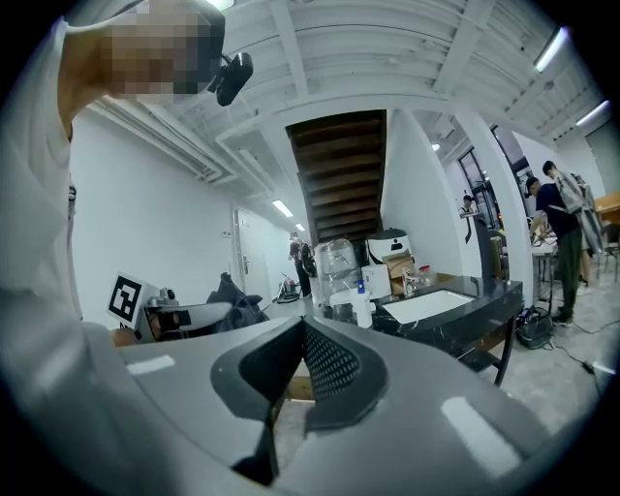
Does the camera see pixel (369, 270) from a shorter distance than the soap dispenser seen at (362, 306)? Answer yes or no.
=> no
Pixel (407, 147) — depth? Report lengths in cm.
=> 132.6 cm
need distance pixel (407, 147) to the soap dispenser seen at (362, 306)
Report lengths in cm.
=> 184.4 cm
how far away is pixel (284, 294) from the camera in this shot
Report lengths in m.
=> 3.780 m
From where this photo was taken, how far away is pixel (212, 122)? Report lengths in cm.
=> 119.6 cm
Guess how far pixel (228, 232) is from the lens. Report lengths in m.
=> 2.191 m
